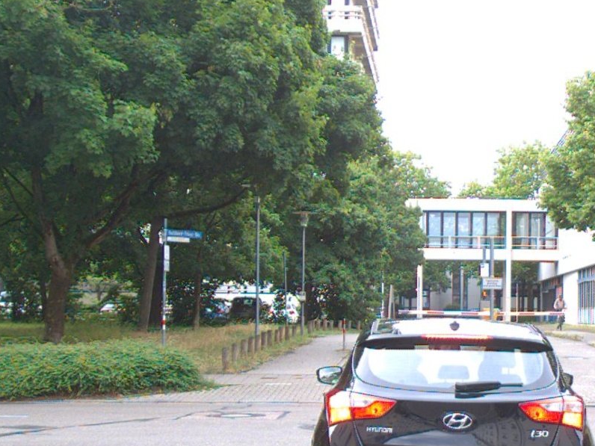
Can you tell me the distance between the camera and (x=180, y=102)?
26.2 m

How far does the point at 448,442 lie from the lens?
684 centimetres

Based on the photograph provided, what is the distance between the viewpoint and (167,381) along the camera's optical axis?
22538 millimetres

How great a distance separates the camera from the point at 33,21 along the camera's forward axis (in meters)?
22.0

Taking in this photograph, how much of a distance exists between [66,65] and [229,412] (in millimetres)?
9363

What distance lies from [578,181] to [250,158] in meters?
19.3

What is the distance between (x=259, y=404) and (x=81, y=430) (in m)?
5.33

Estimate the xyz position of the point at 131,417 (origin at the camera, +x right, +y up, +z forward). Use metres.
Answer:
(-2.38, -2.69, 17.65)

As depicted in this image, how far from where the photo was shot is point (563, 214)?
166 feet

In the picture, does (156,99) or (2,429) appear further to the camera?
(156,99)

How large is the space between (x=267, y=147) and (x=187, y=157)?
3988 mm

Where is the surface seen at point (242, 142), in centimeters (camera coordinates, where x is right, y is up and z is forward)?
(-119, 170, 2725)

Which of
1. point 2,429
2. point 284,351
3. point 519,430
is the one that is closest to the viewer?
point 519,430

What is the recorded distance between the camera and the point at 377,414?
23.0 ft

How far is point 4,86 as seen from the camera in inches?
1173

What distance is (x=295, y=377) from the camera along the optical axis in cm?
2557

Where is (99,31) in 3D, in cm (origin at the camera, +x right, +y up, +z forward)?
(-423, 392, 2704)

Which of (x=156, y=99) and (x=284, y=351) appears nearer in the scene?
(x=156, y=99)

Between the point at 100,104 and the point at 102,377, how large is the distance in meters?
5.72

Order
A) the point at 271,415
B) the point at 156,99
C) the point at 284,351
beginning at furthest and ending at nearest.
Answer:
the point at 284,351 > the point at 156,99 > the point at 271,415

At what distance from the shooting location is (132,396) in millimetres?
21823

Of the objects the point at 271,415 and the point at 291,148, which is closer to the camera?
the point at 271,415

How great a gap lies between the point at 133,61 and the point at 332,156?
360 inches
